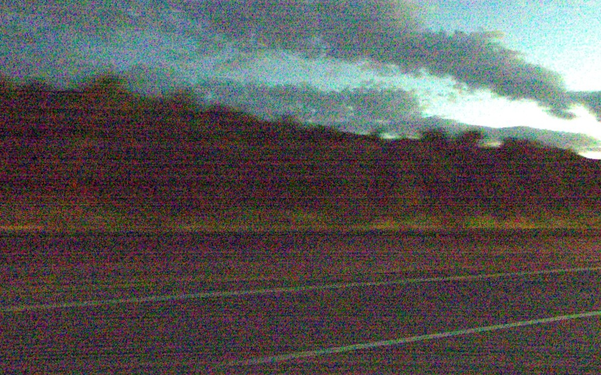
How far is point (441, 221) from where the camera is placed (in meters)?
42.0

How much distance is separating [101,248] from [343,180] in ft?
101

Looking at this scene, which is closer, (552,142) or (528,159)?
(528,159)

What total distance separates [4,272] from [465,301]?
286 inches

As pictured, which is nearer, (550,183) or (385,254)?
(385,254)

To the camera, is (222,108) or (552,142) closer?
(222,108)

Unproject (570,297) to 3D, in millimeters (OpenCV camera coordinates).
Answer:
(4604, 1787, 8331)

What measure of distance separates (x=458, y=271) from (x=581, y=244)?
18.4 feet

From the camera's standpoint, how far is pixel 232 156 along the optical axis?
35.9 metres

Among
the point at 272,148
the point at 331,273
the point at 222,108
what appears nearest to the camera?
the point at 331,273

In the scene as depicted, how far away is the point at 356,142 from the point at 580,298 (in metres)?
35.1

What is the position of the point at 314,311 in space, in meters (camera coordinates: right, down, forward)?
(0.19, 1.66, 7.07)

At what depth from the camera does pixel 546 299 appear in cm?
822

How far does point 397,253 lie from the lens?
11614 millimetres

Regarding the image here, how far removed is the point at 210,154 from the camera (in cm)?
3528

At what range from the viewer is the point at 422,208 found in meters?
43.8

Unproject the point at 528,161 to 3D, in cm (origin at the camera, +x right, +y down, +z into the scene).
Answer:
(2425, -269, 5292)

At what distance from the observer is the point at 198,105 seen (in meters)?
40.1

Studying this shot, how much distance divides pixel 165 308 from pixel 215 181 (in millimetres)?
30829

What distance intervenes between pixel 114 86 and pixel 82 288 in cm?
2880

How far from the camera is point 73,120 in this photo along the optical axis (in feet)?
110

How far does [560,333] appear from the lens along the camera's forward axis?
19.6 ft

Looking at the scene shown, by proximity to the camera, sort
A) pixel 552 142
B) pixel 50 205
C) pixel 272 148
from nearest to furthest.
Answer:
pixel 50 205 < pixel 272 148 < pixel 552 142
